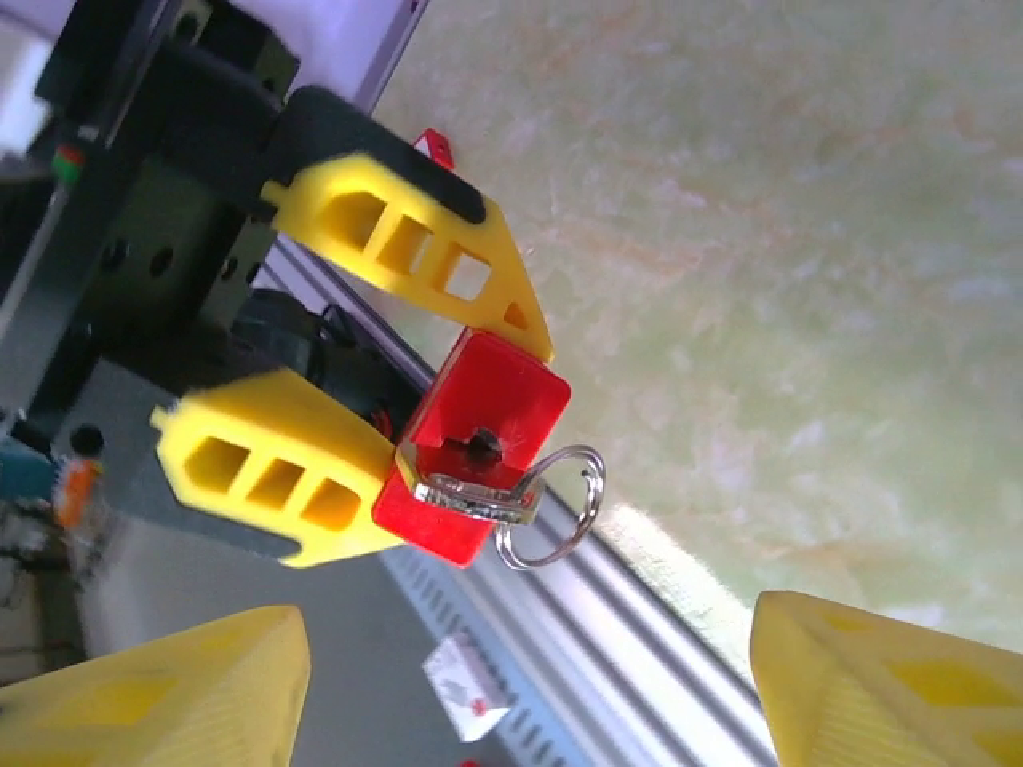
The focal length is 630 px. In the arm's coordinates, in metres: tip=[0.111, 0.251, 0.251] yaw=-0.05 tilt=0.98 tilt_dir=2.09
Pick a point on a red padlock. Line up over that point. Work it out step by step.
Red padlock: pixel (488, 414)
Spot straight below the gripper: (877, 606)
Offset right in the image ≈ -0.005 m
Offset up in the image ≈ 0.034 m
Image right, in the arm's axes = (cos(yaw), sin(yaw)) = (cos(-0.05), sin(-0.05)) = (0.999, -0.050)
Image up, in the arm's axes = (-sin(yaw), cos(yaw)) = (0.050, 0.999)
Move = offset right × image right + offset up × image up = -0.005 × (0.999, -0.050) + 0.034 × (0.050, 0.999) = (-0.003, 0.034) m
Goal = tip + move = (0.111, 0.251) + (-0.003, 0.034) = (0.108, 0.285) m
Distance to move = √((-0.003)² + 0.034²) = 0.034 m
Already lined up (within 0.02 m)? 0.034 ≥ 0.02, so no
